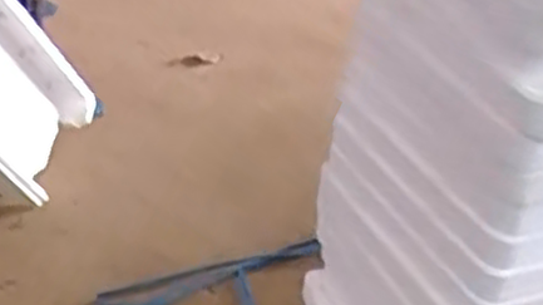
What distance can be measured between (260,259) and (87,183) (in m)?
0.412

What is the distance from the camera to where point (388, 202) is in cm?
80.1

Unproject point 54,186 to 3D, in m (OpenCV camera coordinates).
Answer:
(-0.386, 0.060, 1.562)

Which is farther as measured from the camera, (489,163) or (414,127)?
(414,127)

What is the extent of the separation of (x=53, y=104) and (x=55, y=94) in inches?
0.79

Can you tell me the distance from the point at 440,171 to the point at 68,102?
1.041m

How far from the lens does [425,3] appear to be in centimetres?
75.7

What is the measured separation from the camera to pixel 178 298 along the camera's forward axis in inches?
51.13

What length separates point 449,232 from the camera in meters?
0.714

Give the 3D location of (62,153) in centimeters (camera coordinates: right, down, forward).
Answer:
(-39.1, 0.2, 164.4)

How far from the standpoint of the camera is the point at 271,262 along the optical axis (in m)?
1.364

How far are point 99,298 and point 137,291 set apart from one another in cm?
5.6

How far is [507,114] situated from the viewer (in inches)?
24.95

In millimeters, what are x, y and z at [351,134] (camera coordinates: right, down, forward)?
(76, -17, 852)

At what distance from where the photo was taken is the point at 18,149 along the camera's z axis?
1450 millimetres

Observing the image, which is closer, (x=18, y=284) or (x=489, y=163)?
(x=489, y=163)

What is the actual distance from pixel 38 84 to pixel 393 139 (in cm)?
94.6

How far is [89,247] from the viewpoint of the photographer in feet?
4.589

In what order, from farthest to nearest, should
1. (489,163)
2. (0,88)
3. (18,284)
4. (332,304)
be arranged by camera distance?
(0,88) → (18,284) → (332,304) → (489,163)

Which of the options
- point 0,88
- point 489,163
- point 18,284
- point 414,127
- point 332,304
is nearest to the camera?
point 489,163

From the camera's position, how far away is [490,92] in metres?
0.653

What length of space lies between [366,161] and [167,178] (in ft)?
2.801

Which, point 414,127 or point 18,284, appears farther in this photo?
point 18,284
